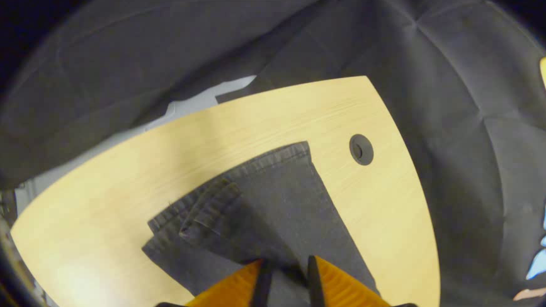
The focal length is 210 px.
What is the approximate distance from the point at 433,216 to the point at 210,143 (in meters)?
0.79

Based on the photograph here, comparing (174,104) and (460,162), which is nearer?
(460,162)

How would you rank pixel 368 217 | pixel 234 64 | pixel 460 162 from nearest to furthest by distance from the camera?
pixel 368 217
pixel 460 162
pixel 234 64

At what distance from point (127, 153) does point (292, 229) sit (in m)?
0.24

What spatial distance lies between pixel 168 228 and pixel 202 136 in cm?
13.4

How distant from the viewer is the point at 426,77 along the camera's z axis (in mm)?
467

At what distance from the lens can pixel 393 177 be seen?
36.7 centimetres

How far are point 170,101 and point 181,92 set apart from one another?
0.09 m

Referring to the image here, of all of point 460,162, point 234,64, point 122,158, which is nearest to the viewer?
point 122,158

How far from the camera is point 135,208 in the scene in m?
0.19

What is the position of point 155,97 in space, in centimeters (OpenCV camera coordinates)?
(-55.4, -31.7, 80.2)

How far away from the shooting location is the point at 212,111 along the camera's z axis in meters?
0.27

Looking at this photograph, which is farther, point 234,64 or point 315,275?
point 234,64

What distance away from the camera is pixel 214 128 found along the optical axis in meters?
0.26

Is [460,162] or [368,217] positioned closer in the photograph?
[368,217]

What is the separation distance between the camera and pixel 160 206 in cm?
20.3

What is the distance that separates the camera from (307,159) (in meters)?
0.28

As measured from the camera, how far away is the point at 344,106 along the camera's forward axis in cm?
37.0

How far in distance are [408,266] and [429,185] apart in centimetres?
37.4

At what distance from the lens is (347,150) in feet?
1.11

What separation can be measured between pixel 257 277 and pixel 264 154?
18.3 cm

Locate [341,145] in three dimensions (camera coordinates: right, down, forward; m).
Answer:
(0.117, -0.017, 0.334)

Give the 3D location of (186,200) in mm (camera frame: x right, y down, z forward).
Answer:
(-100, 59, 210)
